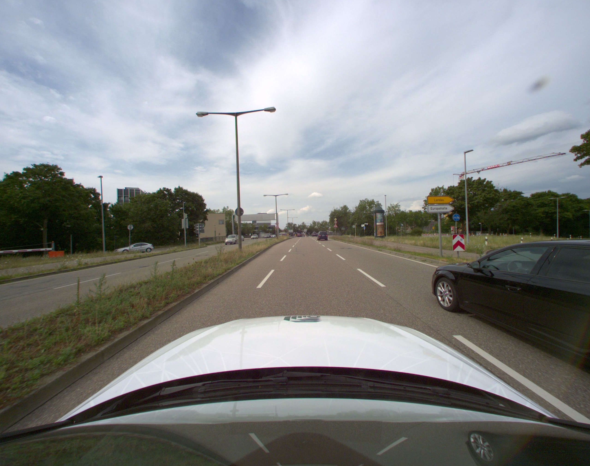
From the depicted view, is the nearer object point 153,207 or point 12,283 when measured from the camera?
point 12,283

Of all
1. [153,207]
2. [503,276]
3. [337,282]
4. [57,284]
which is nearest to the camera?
[503,276]

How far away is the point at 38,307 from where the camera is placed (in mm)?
5387

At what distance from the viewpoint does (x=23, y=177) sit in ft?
90.5

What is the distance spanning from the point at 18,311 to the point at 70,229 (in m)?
41.6

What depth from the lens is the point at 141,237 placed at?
128ft

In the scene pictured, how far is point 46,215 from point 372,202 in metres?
61.6

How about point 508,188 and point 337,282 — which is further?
point 508,188

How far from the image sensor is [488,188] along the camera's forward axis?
1931 inches

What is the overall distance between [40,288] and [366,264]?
40.5 feet

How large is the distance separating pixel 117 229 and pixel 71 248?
283 inches

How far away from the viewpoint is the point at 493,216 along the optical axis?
54.7 meters

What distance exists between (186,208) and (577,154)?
57.2 metres

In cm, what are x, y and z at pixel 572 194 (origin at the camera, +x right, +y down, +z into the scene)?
(9603, -1307, 7508)

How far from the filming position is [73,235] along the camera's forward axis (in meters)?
36.2

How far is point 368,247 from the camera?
66.9ft

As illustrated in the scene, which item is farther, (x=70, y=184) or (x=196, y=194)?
(x=196, y=194)

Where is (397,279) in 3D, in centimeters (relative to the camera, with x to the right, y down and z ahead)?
(320, 143, 688)

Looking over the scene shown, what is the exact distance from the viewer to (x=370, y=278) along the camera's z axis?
715 centimetres

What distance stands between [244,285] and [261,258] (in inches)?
265

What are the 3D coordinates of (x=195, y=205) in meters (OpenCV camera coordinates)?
(-21.62, -5.83, 48.72)

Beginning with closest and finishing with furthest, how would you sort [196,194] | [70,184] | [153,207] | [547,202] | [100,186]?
1. [100,186]
2. [70,184]
3. [153,207]
4. [196,194]
5. [547,202]

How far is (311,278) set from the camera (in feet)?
24.2
